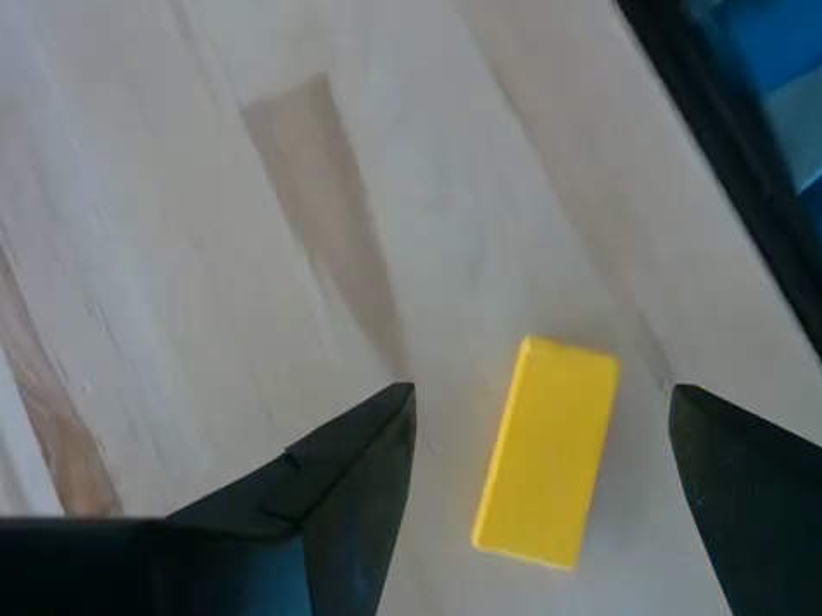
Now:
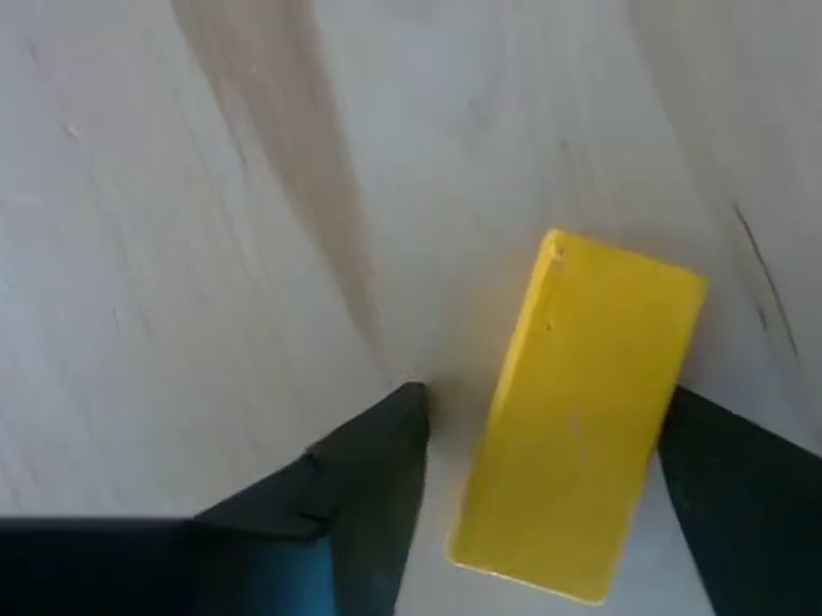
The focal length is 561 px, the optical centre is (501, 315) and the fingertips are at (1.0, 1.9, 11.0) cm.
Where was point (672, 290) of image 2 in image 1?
[602, 369]
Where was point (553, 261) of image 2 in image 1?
[528, 354]
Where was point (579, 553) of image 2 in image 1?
[555, 534]
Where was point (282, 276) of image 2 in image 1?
[355, 371]
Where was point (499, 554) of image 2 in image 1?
[506, 538]
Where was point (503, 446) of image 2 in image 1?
[505, 468]
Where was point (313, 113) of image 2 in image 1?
[371, 268]
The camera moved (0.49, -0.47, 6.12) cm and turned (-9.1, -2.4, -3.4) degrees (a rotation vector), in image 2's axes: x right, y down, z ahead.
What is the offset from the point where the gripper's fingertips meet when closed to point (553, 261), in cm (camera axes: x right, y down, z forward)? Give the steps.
Same point in image 1: (528, 354)
Lens distortion: small
Without the rotation = (528, 354) rotated by (9.1, 2.4, 3.4) degrees = (552, 267)
Disparity in y = 267 - 261 = 6 px, too small to triangulate
Estimated depth ≈ 9.1 cm
Right of the camera = (x - centre x) × depth / focal length = (553 - 501) × 9.1 / 561 = 0.8 cm
Down from the camera = (y - centre y) × depth / focal length = (261 - 315) × 9.1 / 561 = -0.9 cm
Offset = (right, down, depth) - fingertips = (0.8, -0.9, 9.1) - (1.0, 1.9, 11.0) = (-0.2, -2.8, -1.9) cm
If I closed now, would that point be between the fingertips? no
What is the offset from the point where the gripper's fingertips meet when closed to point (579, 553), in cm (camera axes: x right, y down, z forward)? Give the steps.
Same point in image 1: (555, 534)
Lens distortion: small
Without the rotation = (555, 534) rotated by (9.1, 2.4, 3.4) degrees = (566, 441)
Disparity in y = 441 - 553 = -112 px
Pixels from centre = 441 - 315 = 126 px
Depth = (focal length × move down - pixels from centre × move ahead) / disparity = (561 × (-0.47) - 126 × 6.12) / (-112) = (-263.67 - 771.12) / (-112) = -1034.79 / (-112) = 9.2 cm
Right of the camera = (x - centre x) × depth / focal length = (579 - 501) × 9.2 / 561 = 1.3 cm
Down from the camera = (y - centre y) × depth / focal length = (553 - 315) × 9.2 / 561 = 3.9 cm
Offset = (right, down, depth) - fingertips = (1.3, 3.9, 9.2) - (1.0, 1.9, 11.0) = (0.3, 2.0, -1.8) cm
If I closed now, would that point be between the fingertips? maybe
